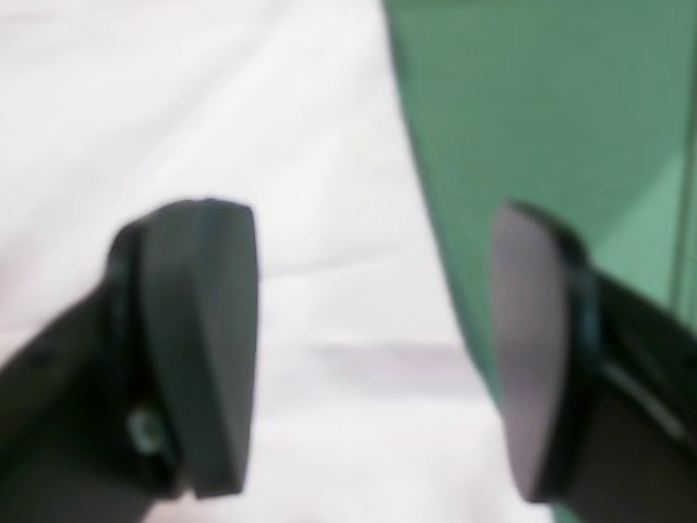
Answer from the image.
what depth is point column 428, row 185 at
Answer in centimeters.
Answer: Close to 24.2 cm.
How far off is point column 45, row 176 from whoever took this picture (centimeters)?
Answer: 24.5 cm.
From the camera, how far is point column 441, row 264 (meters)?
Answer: Around 0.229 m.
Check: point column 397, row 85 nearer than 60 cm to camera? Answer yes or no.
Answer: yes
